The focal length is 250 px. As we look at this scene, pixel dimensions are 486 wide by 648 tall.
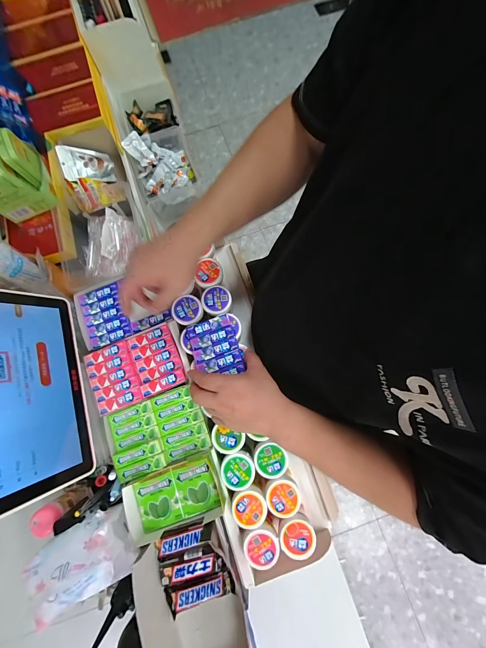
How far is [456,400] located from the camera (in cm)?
16.5

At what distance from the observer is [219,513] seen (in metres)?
0.369

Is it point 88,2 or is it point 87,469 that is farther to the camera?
point 88,2

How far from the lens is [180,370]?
43.0 cm

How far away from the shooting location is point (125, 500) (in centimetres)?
38.1

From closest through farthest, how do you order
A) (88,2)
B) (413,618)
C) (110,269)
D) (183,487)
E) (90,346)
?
(183,487)
(90,346)
(110,269)
(88,2)
(413,618)

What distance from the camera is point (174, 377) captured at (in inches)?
16.61

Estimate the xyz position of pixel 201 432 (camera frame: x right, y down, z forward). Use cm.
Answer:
(-6.8, 17.9, 41.7)

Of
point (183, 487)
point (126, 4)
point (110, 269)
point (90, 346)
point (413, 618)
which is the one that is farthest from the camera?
point (413, 618)

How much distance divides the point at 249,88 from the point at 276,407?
2152 mm

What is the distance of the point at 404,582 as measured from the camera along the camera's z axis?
114.8 centimetres

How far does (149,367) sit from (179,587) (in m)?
0.328

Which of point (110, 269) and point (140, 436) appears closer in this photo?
point (140, 436)

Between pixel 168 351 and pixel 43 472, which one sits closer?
pixel 43 472

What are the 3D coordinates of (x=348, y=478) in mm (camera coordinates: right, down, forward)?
(127, 184, 303)

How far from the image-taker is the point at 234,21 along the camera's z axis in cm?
185.0

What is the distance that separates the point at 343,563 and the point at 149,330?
56.98 inches

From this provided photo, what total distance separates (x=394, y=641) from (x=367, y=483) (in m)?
1.618

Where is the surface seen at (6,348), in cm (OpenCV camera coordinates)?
(-28.3, 3.0, 30.3)

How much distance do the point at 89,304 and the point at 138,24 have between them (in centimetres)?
69.2

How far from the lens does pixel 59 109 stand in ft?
1.757

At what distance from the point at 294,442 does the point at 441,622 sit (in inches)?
63.86

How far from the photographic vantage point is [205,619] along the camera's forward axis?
380mm
